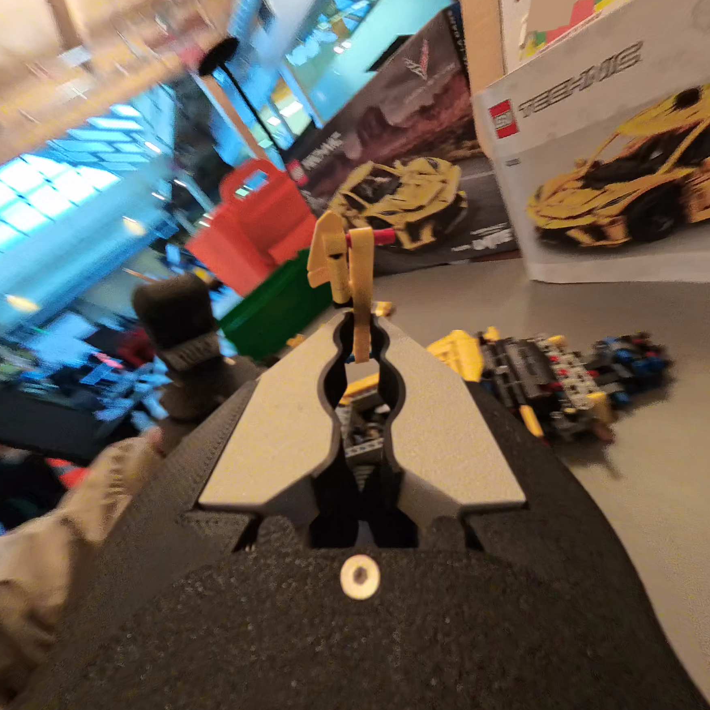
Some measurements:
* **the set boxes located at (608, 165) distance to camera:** 23.3 cm
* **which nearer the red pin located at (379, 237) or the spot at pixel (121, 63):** The red pin located at (379, 237)
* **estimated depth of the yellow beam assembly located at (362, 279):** 12.5 cm
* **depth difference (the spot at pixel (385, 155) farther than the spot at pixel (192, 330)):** 21.6 cm
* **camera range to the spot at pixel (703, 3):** 16.0 cm
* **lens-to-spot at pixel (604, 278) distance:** 29.4 cm
